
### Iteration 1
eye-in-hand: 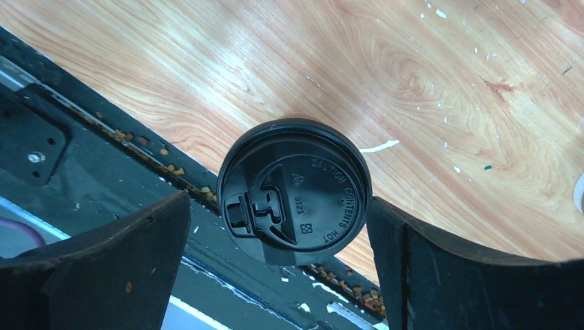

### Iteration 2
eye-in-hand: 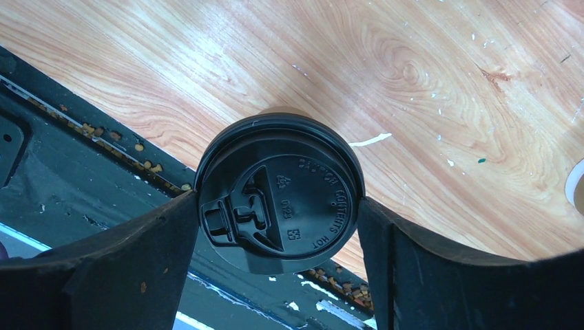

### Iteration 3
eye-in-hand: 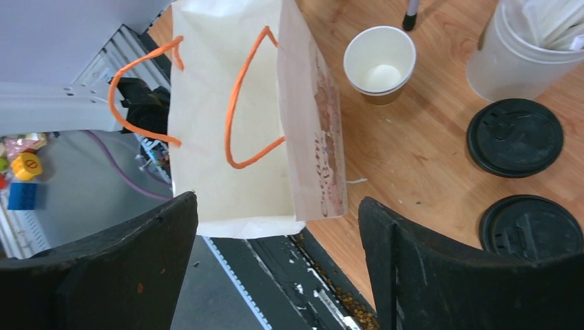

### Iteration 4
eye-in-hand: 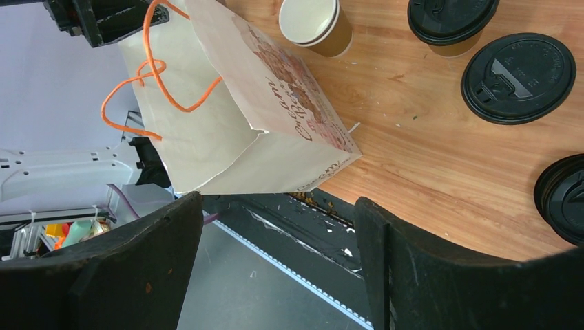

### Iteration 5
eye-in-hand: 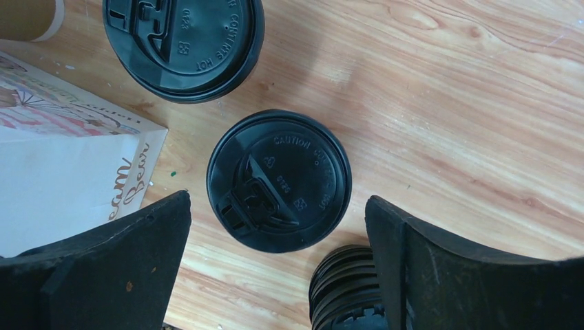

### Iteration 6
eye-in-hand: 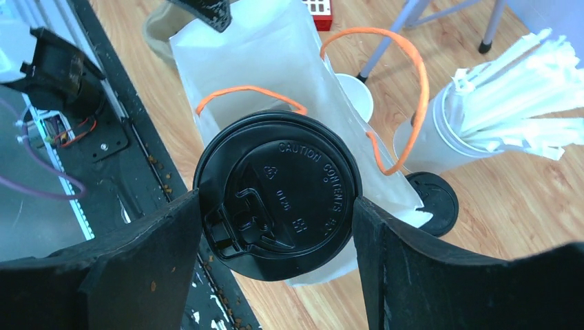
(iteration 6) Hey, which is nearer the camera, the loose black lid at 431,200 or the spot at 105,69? The loose black lid at 431,200
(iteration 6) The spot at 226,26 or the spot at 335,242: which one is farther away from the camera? The spot at 226,26
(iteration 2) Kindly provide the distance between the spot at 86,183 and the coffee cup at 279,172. 207 mm
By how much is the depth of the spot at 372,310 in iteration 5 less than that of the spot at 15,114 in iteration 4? 418 mm
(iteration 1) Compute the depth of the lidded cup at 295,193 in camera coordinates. 159 mm
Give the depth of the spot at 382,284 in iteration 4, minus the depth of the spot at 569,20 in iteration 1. -108 mm
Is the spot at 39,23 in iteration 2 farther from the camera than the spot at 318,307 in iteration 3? No
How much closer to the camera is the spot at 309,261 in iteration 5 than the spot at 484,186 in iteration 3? 121 mm
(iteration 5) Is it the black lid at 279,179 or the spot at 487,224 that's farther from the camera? The spot at 487,224
